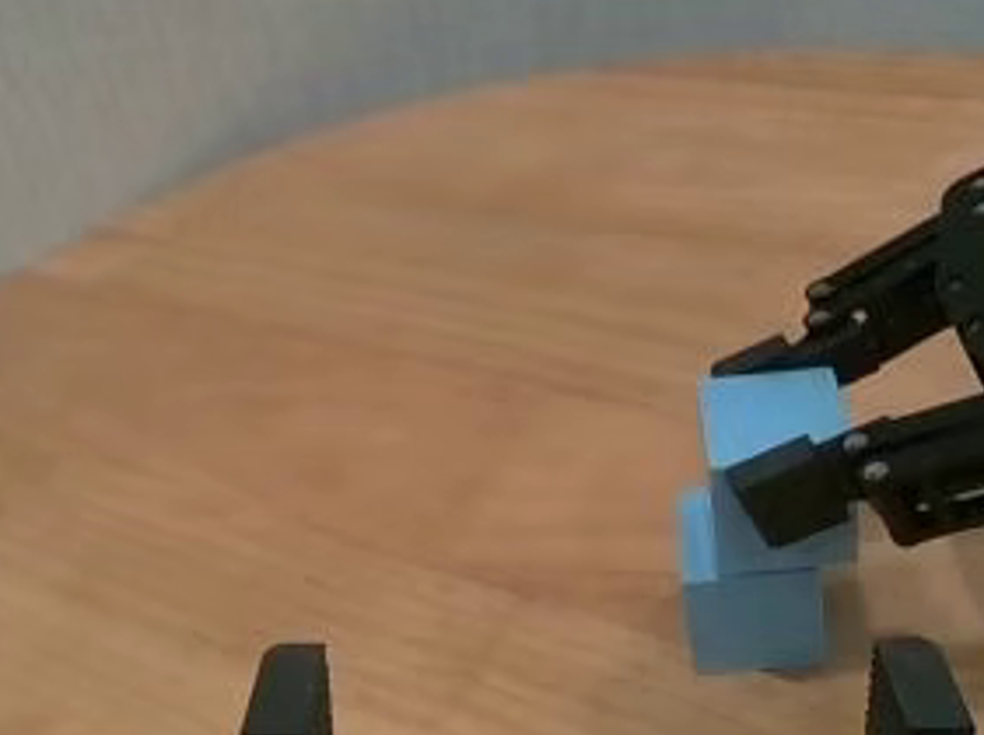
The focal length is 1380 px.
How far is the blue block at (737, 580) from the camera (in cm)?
30.1
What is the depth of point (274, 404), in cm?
43.1
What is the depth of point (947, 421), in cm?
25.1
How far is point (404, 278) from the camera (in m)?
0.478
